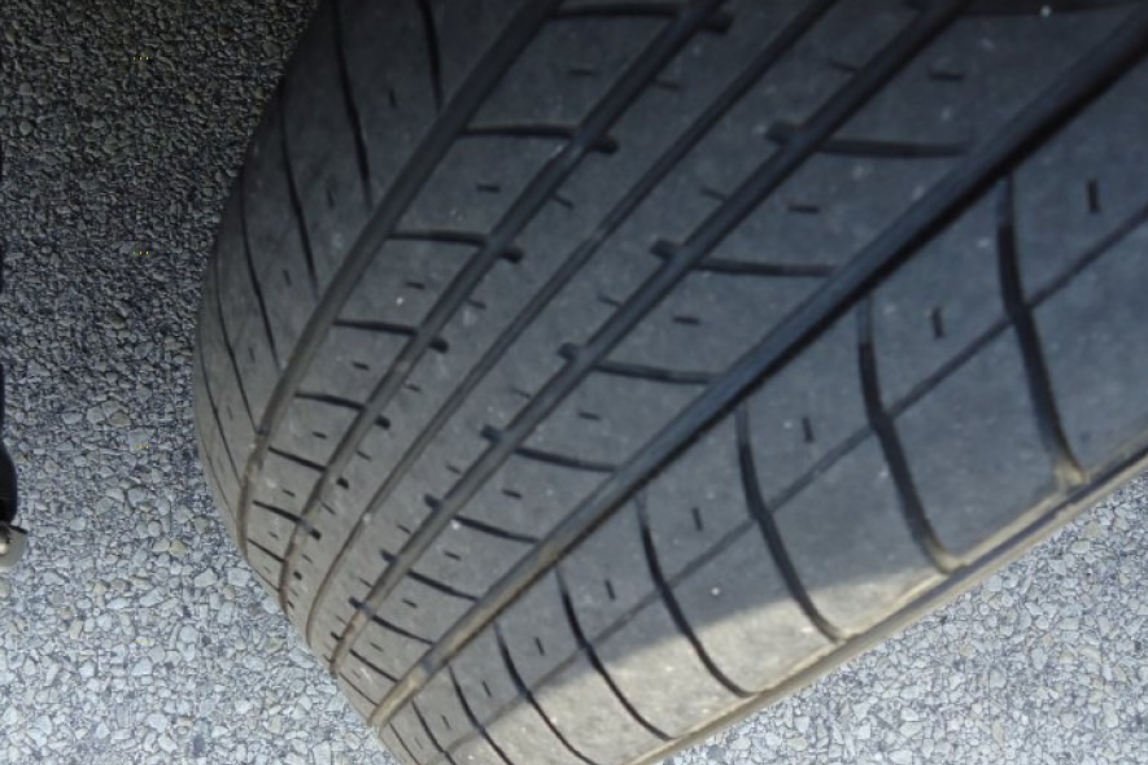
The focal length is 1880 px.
**Question:** Estimate the camera's range to the tread groove located at (1031, 341). Tell me briefly.
**Answer:** The camera is 23.9 cm from the tread groove located at (1031, 341).

